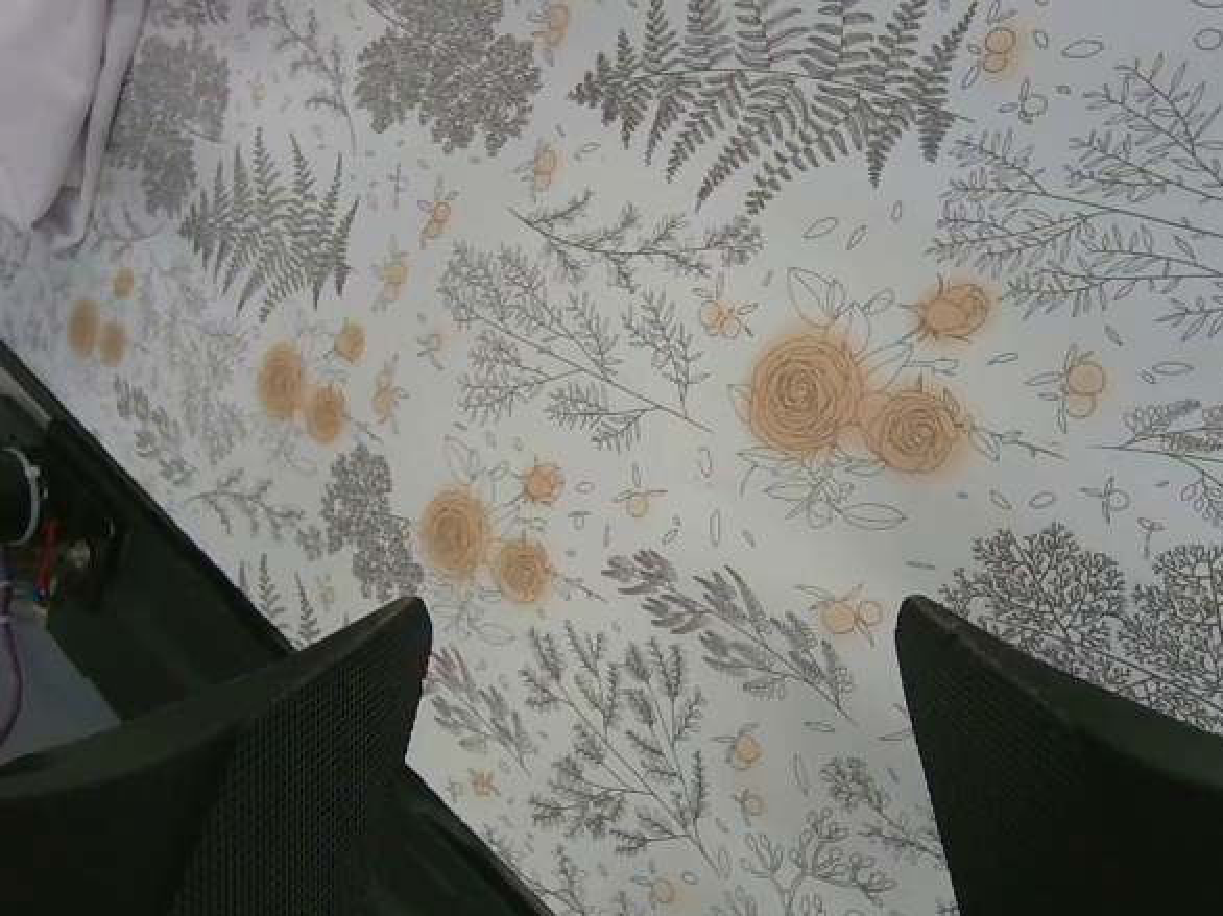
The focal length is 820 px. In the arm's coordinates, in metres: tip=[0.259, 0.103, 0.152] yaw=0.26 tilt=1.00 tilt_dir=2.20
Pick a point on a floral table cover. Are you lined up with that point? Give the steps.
Floral table cover: pixel (656, 334)
Spot straight below the gripper: (878, 579)
Offset right in the picture ~ -0.084 m
Offset up in the picture ~ 0.092 m
Picture right, in the arm's axes = (cos(yaw), sin(yaw)) = (cos(0.26), sin(0.26)) = (0.966, 0.257)
Picture up, in the arm's axes = (-sin(yaw), cos(yaw)) = (-0.257, 0.966)
Move = offset right * picture right + offset up * picture up = -0.084 * (0.966, 0.257) + 0.092 * (-0.257, 0.966) = (-0.105, 0.067) m
Target = tip + move = (0.259, 0.103) + (-0.105, 0.067) = (0.154, 0.170) m
Distance to move = sqrt((-0.105)**2 + 0.067**2) = 0.125 m
Lined up (within 0.02 m)? 0.125 >= 0.02, so no
